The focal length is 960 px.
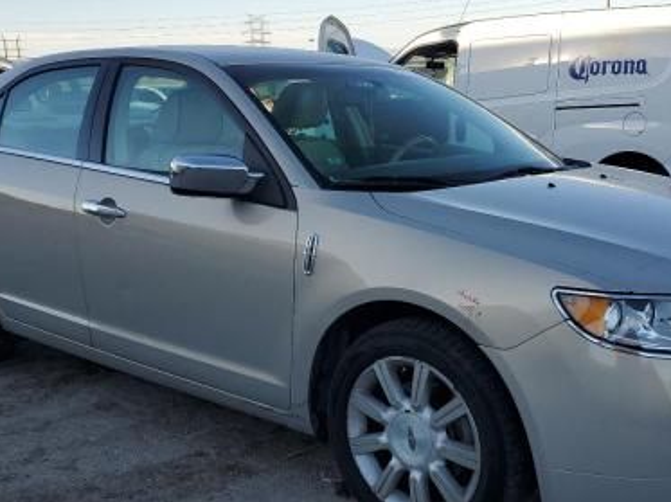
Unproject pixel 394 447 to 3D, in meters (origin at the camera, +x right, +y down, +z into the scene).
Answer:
(0.19, 0.63, 3.05)

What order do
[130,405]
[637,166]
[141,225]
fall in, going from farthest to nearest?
[637,166]
[130,405]
[141,225]

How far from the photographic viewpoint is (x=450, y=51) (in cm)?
868

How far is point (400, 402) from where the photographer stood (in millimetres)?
3022

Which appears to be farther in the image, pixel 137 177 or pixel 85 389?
pixel 85 389

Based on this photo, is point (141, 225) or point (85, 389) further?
point (85, 389)

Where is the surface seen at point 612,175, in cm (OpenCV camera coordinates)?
(115, -31, 393)

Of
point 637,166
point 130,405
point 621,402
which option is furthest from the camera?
point 637,166

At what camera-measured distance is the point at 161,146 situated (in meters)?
3.86

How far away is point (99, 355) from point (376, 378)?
1.58 meters

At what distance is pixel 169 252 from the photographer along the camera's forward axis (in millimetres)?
3656

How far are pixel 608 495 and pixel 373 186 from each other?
131cm

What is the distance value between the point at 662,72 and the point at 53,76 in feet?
15.1

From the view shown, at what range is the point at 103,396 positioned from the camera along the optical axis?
4.57 m

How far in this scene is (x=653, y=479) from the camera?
2.58 meters

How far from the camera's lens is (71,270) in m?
4.15

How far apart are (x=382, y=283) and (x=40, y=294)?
2.02m

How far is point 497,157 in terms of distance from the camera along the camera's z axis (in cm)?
386

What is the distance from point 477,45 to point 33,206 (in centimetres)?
498

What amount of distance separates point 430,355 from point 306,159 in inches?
36.7

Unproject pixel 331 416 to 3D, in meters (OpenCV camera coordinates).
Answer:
(-0.01, 0.56, 3.21)

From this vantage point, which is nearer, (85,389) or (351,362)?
(351,362)

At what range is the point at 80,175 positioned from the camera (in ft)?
13.4
